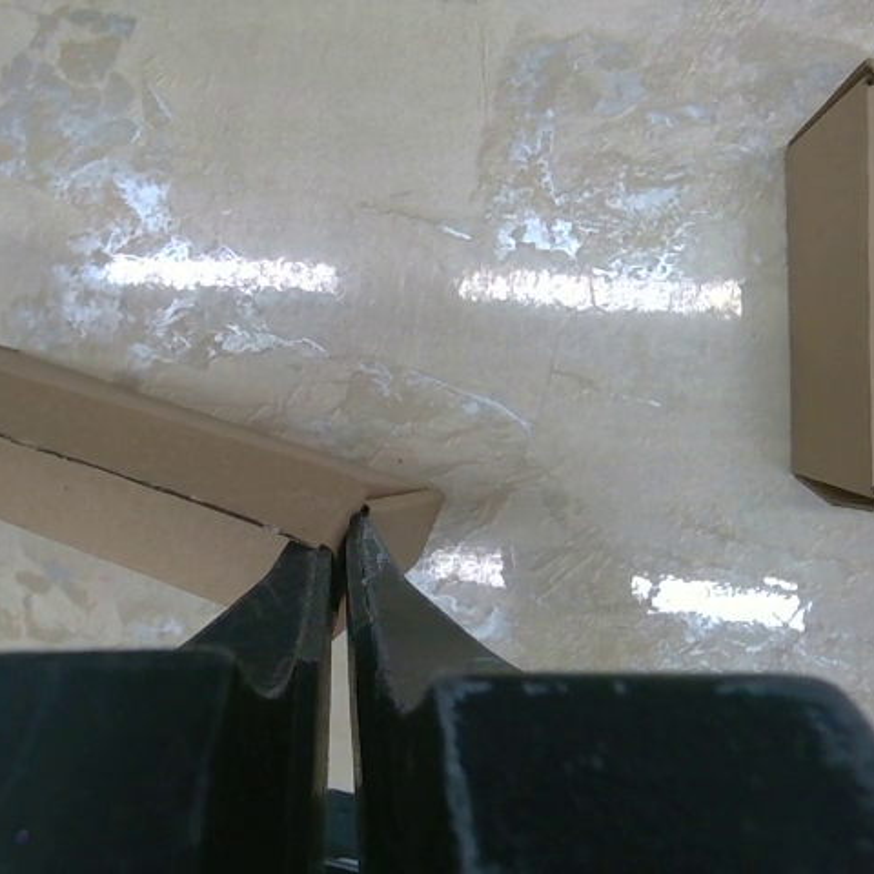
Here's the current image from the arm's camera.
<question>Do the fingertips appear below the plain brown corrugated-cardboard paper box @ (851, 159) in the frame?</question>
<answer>yes</answer>
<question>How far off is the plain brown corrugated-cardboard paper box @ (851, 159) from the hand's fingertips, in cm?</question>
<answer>16.8cm</answer>
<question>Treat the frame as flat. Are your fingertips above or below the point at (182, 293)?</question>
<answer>below</answer>
